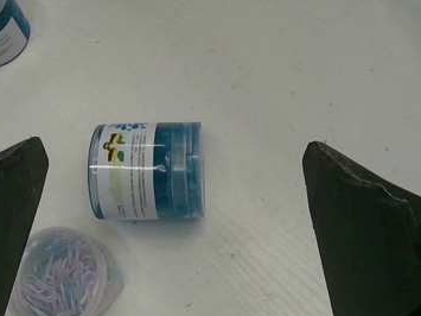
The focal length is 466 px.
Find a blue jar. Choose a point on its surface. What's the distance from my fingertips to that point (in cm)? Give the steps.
Where the fingertips would meet: at (174, 153), depth ≈ 14.9 cm
Blue jar: at (146, 170), depth ≈ 28.5 cm
Ahead = object depth - fingertip depth = 28.5 - 14.9 = 13.6 cm
Right of the fingertips ≈ -2.3 cm
Down from the fingertips ≈ 2.6 cm
Total distance = sqrt(ahead^2 + right^2 + down^2) = sqrt(13.6^2 + (-2.3)^2 + 2.6^2) = 14.0 cm
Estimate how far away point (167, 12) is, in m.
0.418
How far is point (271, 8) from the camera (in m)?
0.413
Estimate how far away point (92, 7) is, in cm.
42.5
